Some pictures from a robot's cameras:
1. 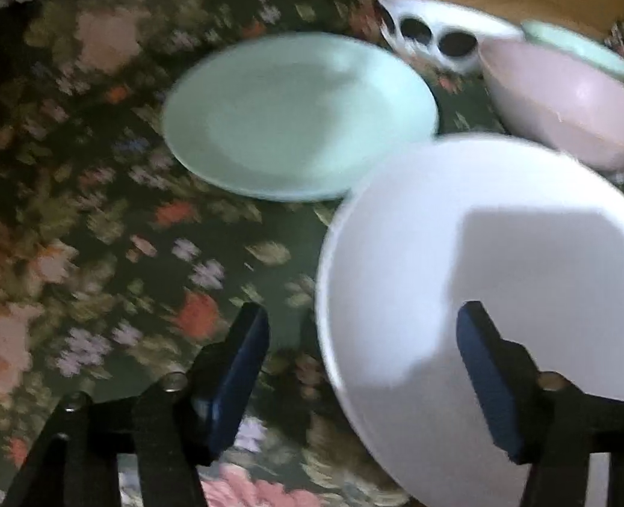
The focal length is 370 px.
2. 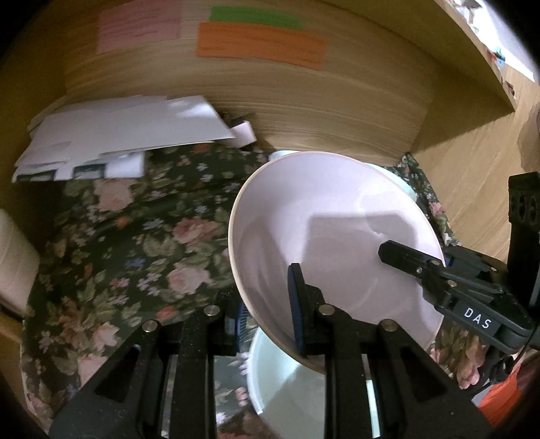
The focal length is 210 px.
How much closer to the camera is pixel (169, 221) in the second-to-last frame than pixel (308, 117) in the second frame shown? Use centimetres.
16.7 cm

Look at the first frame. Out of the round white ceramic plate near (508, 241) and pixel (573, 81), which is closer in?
the round white ceramic plate near (508, 241)

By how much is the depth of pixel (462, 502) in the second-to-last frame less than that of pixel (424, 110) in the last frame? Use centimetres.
26.2 cm

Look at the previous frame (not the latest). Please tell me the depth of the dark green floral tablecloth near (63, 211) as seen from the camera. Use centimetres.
18.8 cm

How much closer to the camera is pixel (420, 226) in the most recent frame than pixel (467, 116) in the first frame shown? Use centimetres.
10.5 cm

